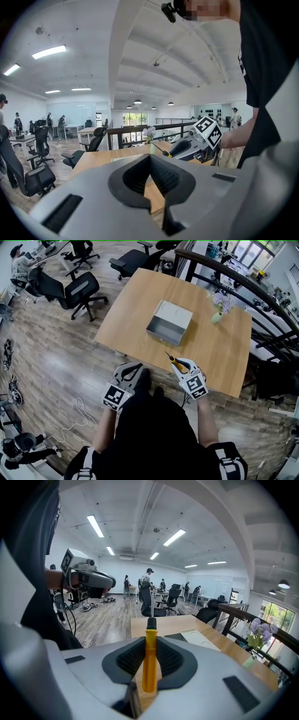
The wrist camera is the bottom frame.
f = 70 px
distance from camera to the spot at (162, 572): 212.5 in.
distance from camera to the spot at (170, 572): 216.2 in.
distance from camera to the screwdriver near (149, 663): 3.4 in.
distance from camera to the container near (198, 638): 14.4 in.
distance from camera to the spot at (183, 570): 223.5 in.
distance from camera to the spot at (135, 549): 155.7 in.
